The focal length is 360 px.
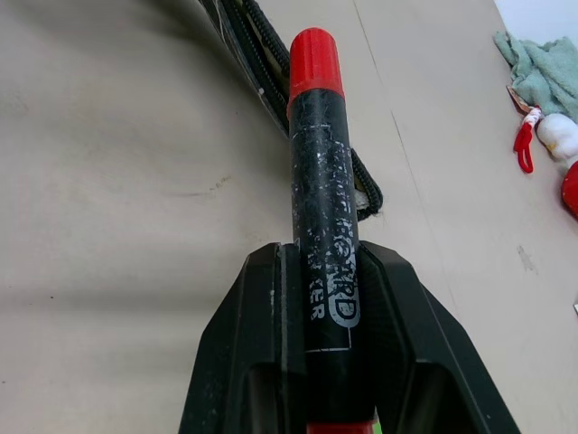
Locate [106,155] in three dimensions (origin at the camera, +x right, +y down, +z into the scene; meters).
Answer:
(-0.093, -0.032, 0.185)

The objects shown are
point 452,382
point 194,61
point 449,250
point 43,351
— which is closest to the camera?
point 452,382

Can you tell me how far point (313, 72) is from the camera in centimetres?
11.2

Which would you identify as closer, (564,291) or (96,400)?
(96,400)

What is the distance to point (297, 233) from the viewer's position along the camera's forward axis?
0.093m

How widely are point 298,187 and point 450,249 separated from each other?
25.6 centimetres

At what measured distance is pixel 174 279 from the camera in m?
0.182

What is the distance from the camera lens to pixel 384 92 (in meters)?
0.339

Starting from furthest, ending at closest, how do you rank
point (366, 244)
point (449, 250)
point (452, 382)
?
point (449, 250)
point (366, 244)
point (452, 382)

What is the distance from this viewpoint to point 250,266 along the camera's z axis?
2.97 inches

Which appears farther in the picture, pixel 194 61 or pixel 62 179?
pixel 194 61

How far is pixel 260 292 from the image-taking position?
0.222 feet

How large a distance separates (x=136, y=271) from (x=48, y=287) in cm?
3.7

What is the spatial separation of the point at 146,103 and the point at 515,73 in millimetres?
567

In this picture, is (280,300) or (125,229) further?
(125,229)

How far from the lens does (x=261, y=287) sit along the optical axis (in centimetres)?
6.9

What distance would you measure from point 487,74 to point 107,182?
0.518 meters

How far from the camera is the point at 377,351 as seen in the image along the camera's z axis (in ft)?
0.227

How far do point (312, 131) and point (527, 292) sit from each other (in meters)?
0.358

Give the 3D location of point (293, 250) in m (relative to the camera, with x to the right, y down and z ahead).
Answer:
(0.002, 0.008, 0.086)

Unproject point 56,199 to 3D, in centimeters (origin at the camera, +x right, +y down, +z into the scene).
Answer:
(-10.7, -0.8, 16.6)

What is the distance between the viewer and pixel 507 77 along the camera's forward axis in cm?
52.9

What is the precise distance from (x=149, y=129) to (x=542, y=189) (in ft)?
1.582
